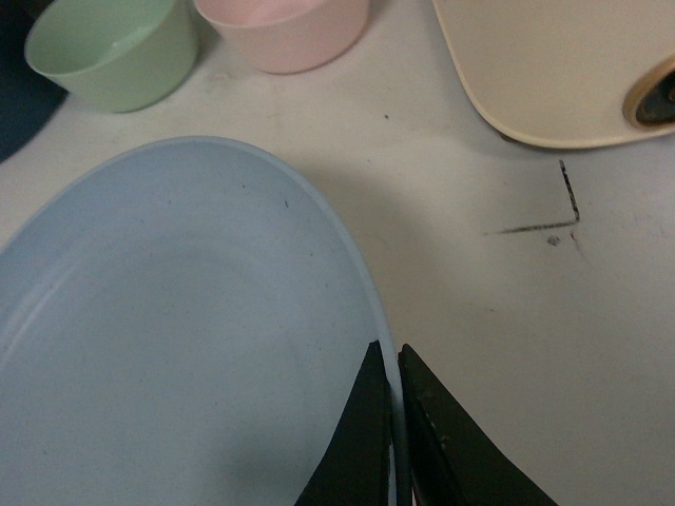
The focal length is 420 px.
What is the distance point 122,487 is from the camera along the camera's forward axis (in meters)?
0.137

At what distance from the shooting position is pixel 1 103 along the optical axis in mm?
287

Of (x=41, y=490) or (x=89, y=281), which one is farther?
(x=89, y=281)

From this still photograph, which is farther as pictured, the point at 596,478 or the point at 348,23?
the point at 348,23

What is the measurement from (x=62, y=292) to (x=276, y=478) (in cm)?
13.3

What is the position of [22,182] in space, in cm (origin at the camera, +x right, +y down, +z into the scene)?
(-22.5, -5.4, 29.7)

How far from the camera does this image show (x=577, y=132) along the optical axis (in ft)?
0.551

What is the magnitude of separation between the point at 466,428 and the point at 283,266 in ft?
0.276

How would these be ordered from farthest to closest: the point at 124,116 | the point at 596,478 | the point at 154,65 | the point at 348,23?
1. the point at 124,116
2. the point at 154,65
3. the point at 348,23
4. the point at 596,478

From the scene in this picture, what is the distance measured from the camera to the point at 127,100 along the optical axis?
28.3cm

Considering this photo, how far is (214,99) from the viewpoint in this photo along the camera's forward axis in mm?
280

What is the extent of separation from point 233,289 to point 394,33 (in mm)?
202

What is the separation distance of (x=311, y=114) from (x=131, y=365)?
6.62 inches

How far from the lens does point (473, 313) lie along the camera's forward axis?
16.7 cm

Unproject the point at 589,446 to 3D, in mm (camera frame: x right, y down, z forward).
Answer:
(85, 64, 140)

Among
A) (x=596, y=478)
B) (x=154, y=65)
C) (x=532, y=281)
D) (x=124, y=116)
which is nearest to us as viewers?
(x=596, y=478)

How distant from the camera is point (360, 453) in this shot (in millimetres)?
66

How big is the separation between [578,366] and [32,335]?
22.4 centimetres

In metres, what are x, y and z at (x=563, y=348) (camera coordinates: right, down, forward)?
(0.083, 0.033, 0.154)

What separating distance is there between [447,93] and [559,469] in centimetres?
18.5

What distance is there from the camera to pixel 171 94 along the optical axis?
0.965ft

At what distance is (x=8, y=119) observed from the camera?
29.5 cm

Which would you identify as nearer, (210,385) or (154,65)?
(210,385)
